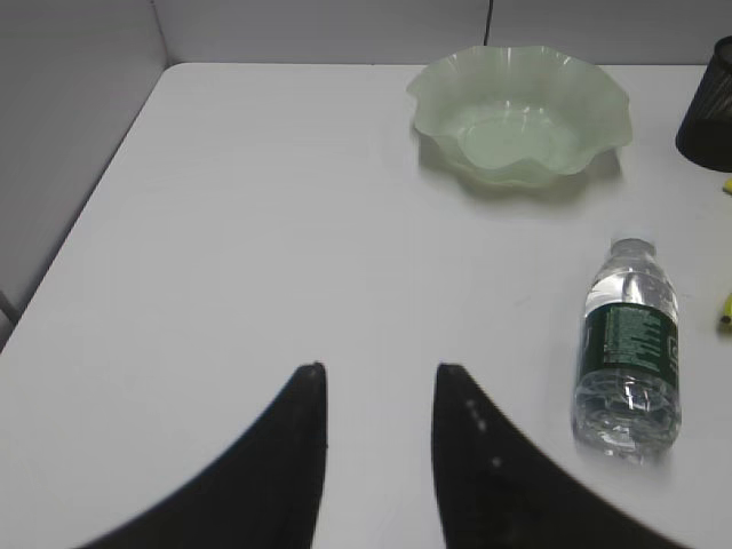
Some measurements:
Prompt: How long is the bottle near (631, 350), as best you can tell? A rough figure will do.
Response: approximately 16cm

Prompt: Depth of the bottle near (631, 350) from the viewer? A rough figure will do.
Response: approximately 35cm

